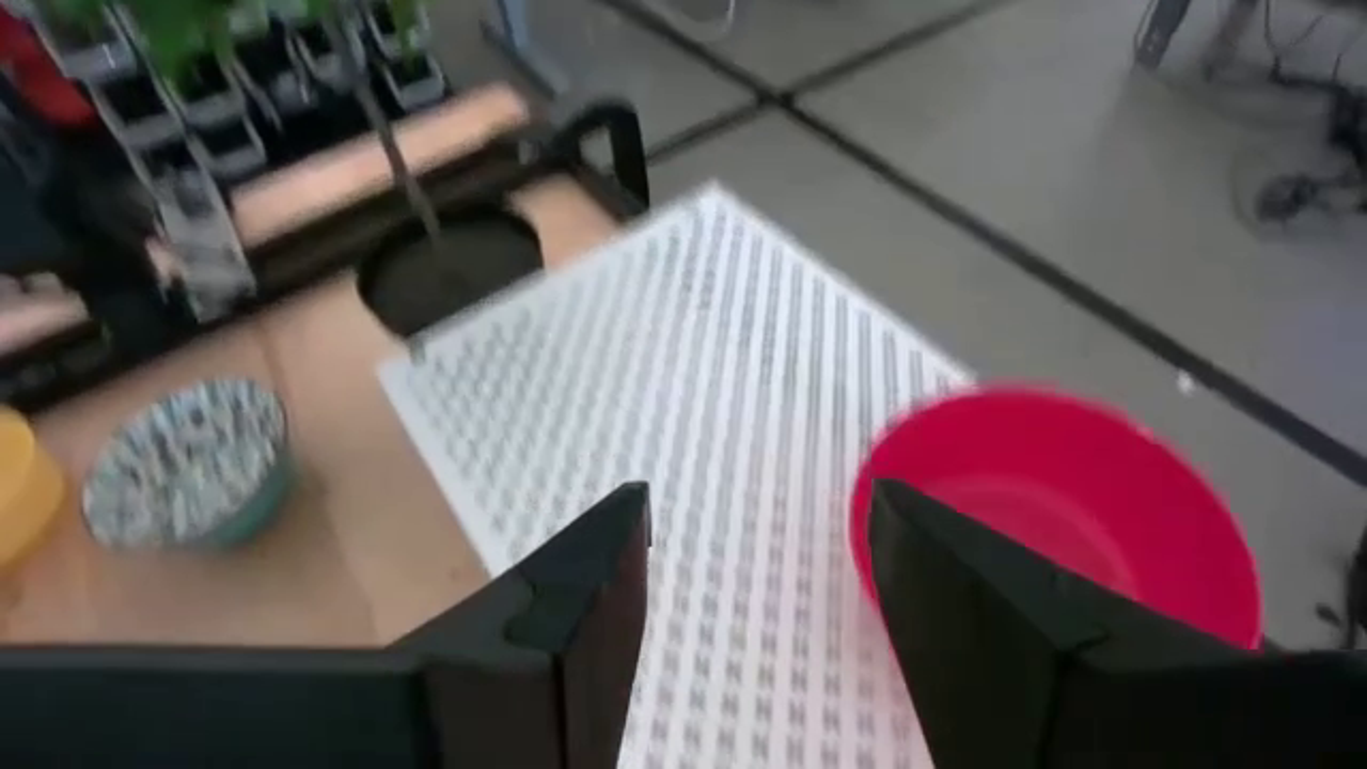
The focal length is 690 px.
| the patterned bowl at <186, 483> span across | 12.2 cm. |
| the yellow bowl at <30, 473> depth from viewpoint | 43.9 cm. |
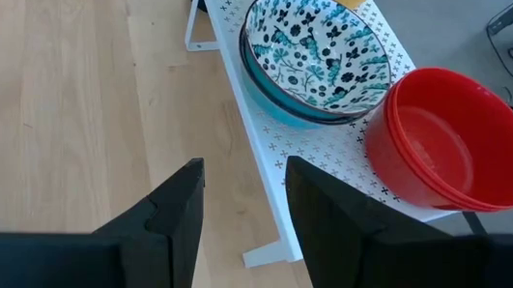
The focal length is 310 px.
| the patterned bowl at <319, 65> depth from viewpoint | 28.7 cm. |
